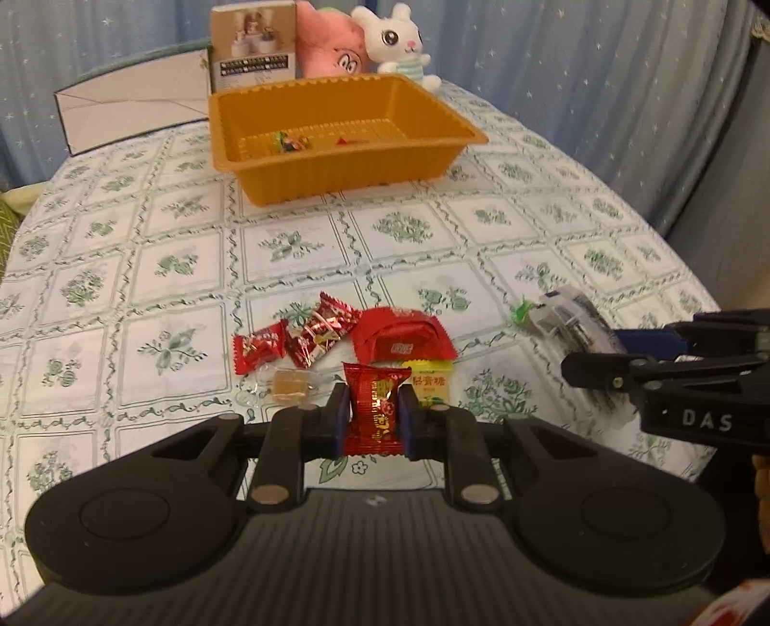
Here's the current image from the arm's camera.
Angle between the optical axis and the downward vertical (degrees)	39 degrees
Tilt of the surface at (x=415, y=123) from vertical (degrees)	14 degrees
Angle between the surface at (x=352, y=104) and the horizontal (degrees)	79 degrees
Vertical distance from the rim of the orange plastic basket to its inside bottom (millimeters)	63 millimetres
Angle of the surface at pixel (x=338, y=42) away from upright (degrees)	21 degrees
